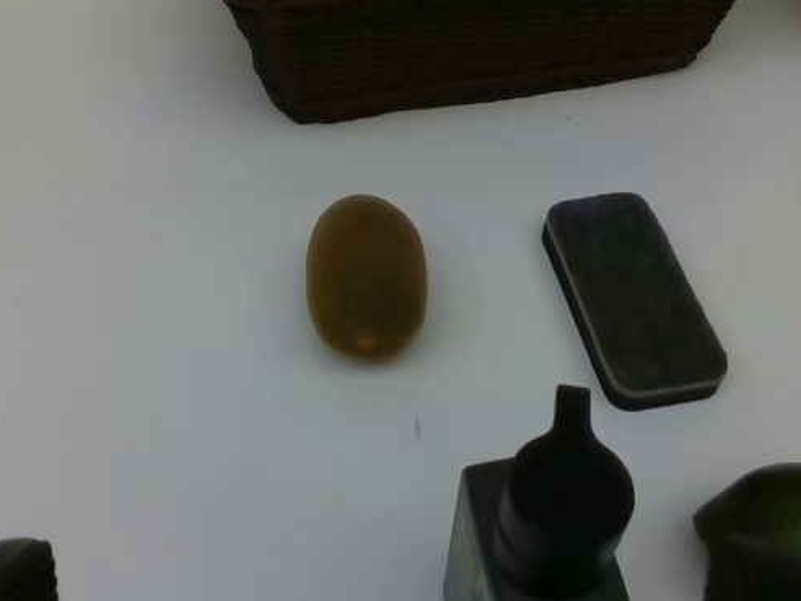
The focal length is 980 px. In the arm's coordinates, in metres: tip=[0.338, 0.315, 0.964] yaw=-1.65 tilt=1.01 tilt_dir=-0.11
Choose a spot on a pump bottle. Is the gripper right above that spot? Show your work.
Pump bottle: pixel (549, 575)
Going straight down, the gripper lands: below the picture
Error right in the picture ≈ 0.054 m
Error up in the picture ≈ 0.050 m
Picture right, in the arm's axes = (cos(yaw), sin(yaw)) = (cos(-1.65), sin(-1.65)) = (-0.079, -0.997)
Picture up, in the arm's axes = (-sin(yaw), cos(yaw)) = (0.997, -0.079)
Move = error right × picture right + error up × picture up = 0.054 × (-0.079, -0.997) + 0.050 × (0.997, -0.079) = (0.046, -0.058) m
New position = tip + move = (0.338, 0.315) + (0.046, -0.058) = (0.384, 0.257) m
Distance to move = √(0.046² + (-0.058)²) = 0.074 m
Lined up (within 0.02 m)? 0.074 ≥ 0.02, so no
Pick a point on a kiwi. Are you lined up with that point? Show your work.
Kiwi: pixel (365, 274)
Going straight down, the gripper lands: below the picture
Error right in the picture ≈ 0.011 m
Error up in the picture ≈ 0.216 m
Picture right, in the arm's axes = (cos(yaw), sin(yaw)) = (cos(-1.65), sin(-1.65)) = (-0.079, -0.997)
Picture up, in the arm's axes = (-sin(yaw), cos(yaw)) = (0.997, -0.079)
Move = error right × picture right + error up × picture up = 0.011 × (-0.079, -0.997) + 0.216 × (0.997, -0.079) = (0.214, -0.028) m
New position = tip + move = (0.338, 0.315) + (0.214, -0.028) = (0.552, 0.287) m
Distance to move = √(0.214² + (-0.028)²) = 0.216 m
Lined up (within 0.02 m)? 0.216 ≥ 0.02, so no
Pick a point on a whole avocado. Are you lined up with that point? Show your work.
Whole avocado: pixel (785, 510)
Going straight down, the gripper lands: below the picture
Error right in the picture ≈ 0.157 m
Error up in the picture ≈ 0.100 m
Picture right, in the arm's axes = (cos(yaw), sin(yaw)) = (cos(-1.65), sin(-1.65)) = (-0.079, -0.997)
Picture up, in the arm's axes = (-sin(yaw), cos(yaw)) = (0.997, -0.079)
Move = error right × picture right + error up × picture up = 0.157 × (-0.079, -0.997) + 0.100 × (0.997, -0.079) = (0.087, -0.164) m
New position = tip + move = (0.338, 0.315) + (0.087, -0.164) = (0.425, 0.151) m
Distance to move = √(0.087² + (-0.164)²) = 0.186 m
Lined up (within 0.02 m)? 0.186 ≥ 0.02, so no
